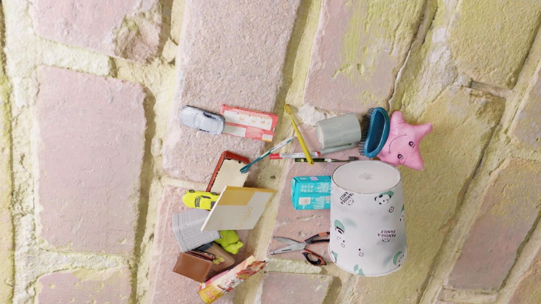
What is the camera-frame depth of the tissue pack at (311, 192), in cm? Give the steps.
Edge pixels: (291, 192), (330, 192)
Actual size parallel to the image plane ≈ 11.6 cm
Apparent size = 330 - 291 = 39 px
Focal length ≈ 390 px
Distance from the camera = focal length * actual size / apparent size = 390 * 11.6 / 39 = 116.0 cm
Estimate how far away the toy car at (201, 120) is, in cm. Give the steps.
Edge pixels: (179, 113), (224, 127)
Actual size parallel to the image plane ≈ 12.2 cm
Apparent size = sqrt((224 - 179)^2 + (127 - 113)^2) = 47 px
Distance from the camera = focal length * actual size / apparent size = 390 * 12.2 / 47 = 101.2 cm
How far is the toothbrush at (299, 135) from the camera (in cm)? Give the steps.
Edge pixels: (285, 104), (311, 165)
Actual size parallel to the image plane ≈ 18.2 cm
Apparent size = sqrt((311 - 285)^2 + (165 - 104)^2) = 66 px
Distance from the camera = focal length * actual size / apparent size = 390 * 18.2 / 66 = 107.5 cm
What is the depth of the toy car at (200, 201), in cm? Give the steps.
Edge pixels: (182, 196), (216, 200)
Actual size parallel to the image plane ≈ 9.1 cm
Apparent size = sqrt((216 - 182)^2 + (200 - 196)^2) = 34 px
Distance from the camera = focal length * actual size / apparent size = 390 * 9.1 / 34 = 104.4 cm
